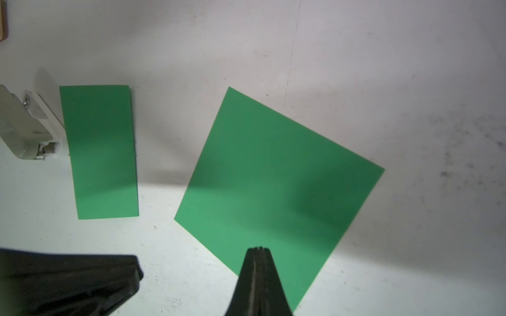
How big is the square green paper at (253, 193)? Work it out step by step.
Physical span ≈ 11.7 cm
Edges: (197, 163), (339, 239)
Span in pixels = √((339 − 197)² + (239 − 163)²) = 161 px
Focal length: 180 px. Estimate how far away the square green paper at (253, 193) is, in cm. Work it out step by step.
Distance from the camera = focal length × physical span ÷ span in pixels = 180 × 11.7 ÷ 161 = 13.1 cm
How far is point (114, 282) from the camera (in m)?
0.083
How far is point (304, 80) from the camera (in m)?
0.117
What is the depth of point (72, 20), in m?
0.194
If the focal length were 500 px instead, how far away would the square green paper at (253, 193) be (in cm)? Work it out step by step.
Distance from the camera = focal length × physical span ÷ span in pixels = 500 × 11.7 ÷ 161 = 36.3 cm
